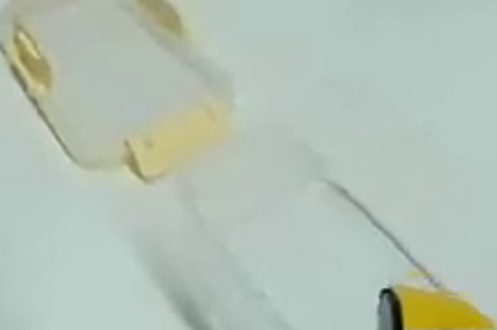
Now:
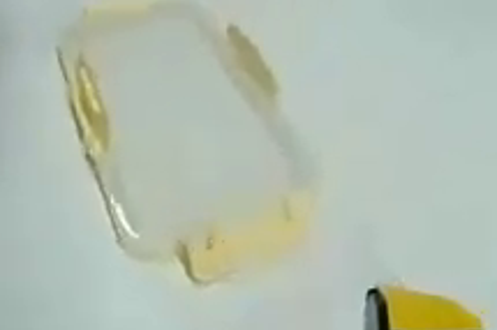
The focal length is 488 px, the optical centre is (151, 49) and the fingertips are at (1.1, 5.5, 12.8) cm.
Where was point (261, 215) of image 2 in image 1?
[189, 119]
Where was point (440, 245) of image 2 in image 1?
[354, 127]
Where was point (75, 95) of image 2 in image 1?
[13, 56]
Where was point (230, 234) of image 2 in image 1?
[165, 136]
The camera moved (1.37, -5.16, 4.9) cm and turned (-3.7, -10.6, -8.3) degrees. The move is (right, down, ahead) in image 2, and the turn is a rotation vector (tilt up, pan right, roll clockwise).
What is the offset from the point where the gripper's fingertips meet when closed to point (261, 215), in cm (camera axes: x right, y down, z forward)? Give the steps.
Same point in image 1: (189, 119)
Lens distortion: too large to triangulate
Depth ~ 22.2 cm
Right of the camera ~ 5.3 cm
Down from the camera ~ 8.0 cm
Offset = (right, down, depth) - fingertips = (5.3, 8.0, 22.2) - (1.1, 5.5, 12.8) = (4.2, 2.5, 9.4) cm
Would the fingertips close on that exact spot? no
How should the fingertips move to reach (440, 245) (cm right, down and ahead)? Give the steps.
Same point in image 1: (354, 127)
Lens distortion: too large to triangulate
Depth ~ 20.3 cm
Right of the camera ~ 14.8 cm
Down from the camera ~ 10.1 cm
Offset = (right, down, depth) - fingertips = (14.8, 10.1, 20.3) - (1.1, 5.5, 12.8) = (13.7, 4.6, 7.5) cm
Would the fingertips close on that exact spot? no
